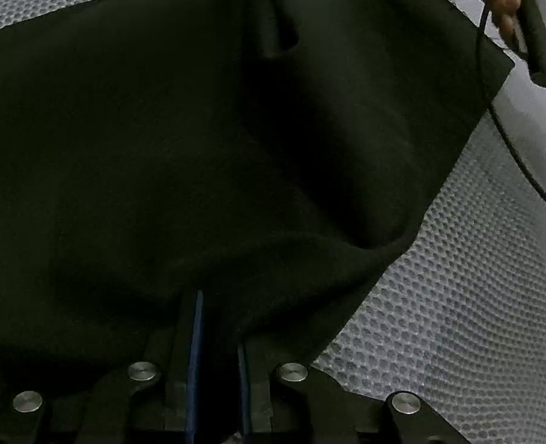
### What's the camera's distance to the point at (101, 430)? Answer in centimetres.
5.8

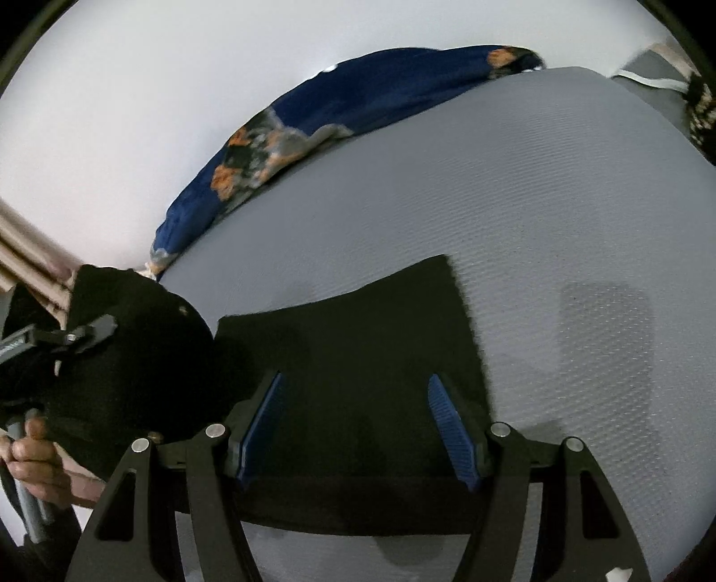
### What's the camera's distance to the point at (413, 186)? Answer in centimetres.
26.1

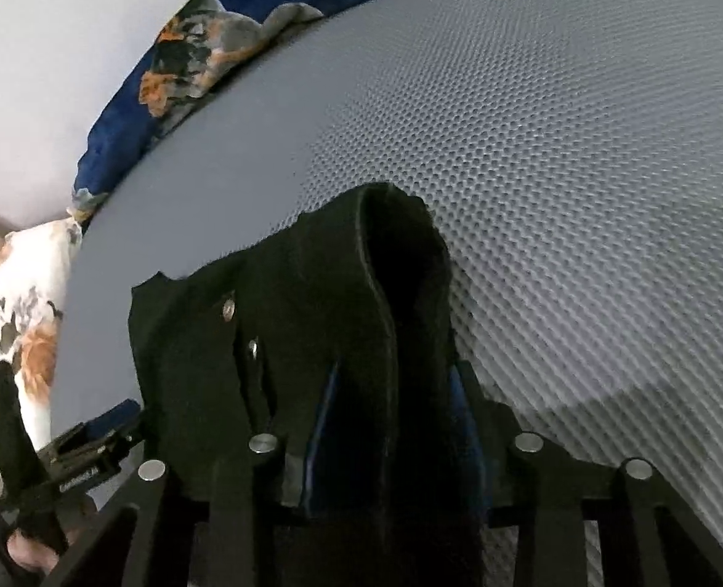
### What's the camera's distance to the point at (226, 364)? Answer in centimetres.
18.4

